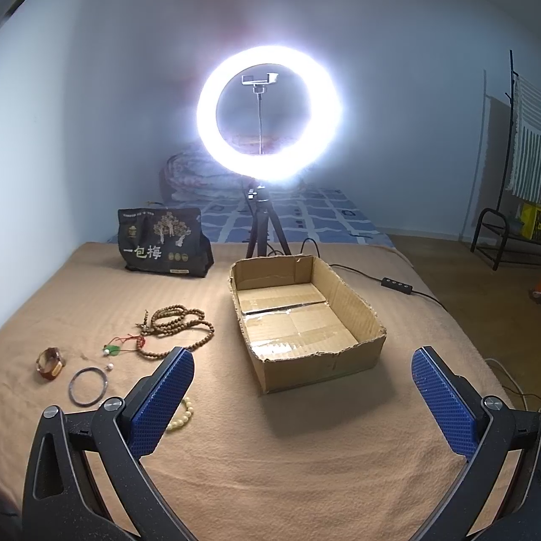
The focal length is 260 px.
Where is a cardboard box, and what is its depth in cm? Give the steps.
Position in the image: (307, 328)
Opposite edges: (242, 330), (363, 300)
Apparent size = sqrt((363 - 242)^2 + (330 - 300)^2) = 125 px
Real size ≈ 19.3 cm
Distance = focal length * real size / apparent size = 260 * 19.3 / 125 = 40.1 cm
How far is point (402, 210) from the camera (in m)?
1.840
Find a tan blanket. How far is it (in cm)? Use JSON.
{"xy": [346, 458], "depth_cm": 22.1}
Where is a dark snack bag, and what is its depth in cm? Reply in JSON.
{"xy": [161, 239], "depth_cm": 51.2}
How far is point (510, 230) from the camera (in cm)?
141.9
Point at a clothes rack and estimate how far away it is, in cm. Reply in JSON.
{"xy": [503, 233], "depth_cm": 137.3}
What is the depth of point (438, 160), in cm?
164.9
